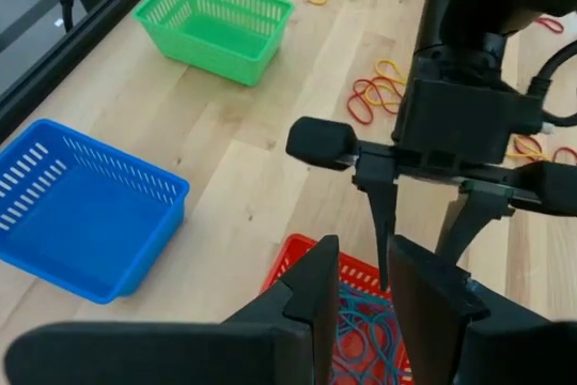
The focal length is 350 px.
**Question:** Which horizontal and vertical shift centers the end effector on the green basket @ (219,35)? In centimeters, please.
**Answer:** Left: 15.8 cm, up: 9.8 cm

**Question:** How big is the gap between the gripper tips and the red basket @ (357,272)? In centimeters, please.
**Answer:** 20.1 cm

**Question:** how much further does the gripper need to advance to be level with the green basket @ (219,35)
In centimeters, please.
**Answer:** 39.9 cm

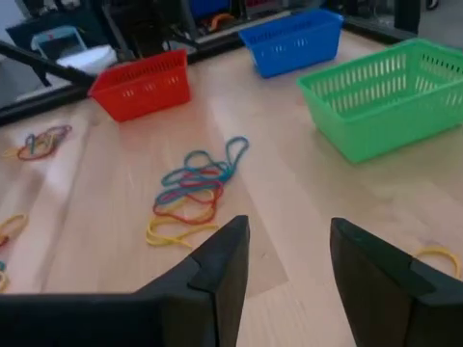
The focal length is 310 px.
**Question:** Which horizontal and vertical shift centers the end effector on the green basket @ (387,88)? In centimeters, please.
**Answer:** Right: 13.2 cm, up: 2.3 cm

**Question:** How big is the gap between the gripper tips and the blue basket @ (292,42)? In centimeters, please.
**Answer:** 42.0 cm

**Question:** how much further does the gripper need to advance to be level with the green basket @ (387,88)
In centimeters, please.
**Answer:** 27.5 cm

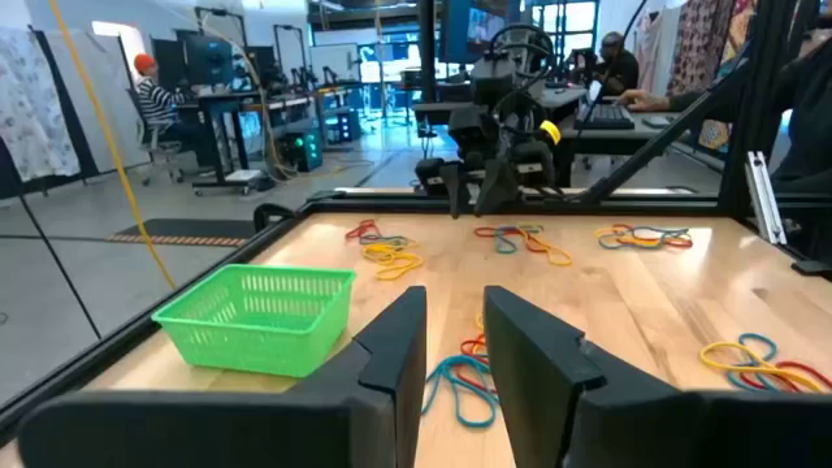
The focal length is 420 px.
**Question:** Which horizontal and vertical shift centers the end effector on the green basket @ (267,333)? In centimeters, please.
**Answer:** Left: 13.2 cm, down: 13.0 cm

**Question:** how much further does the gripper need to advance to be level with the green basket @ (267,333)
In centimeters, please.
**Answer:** 19.2 cm

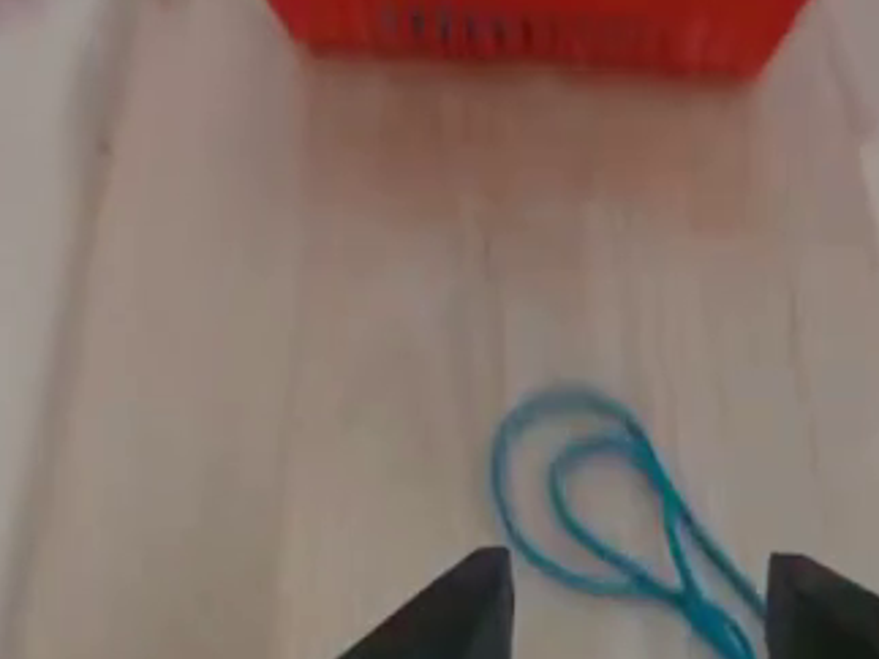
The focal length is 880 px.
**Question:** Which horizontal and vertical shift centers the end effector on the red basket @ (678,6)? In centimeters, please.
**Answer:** Right: 1.6 cm, up: 7.7 cm

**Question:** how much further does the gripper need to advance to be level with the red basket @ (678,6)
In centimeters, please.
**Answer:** 13.5 cm

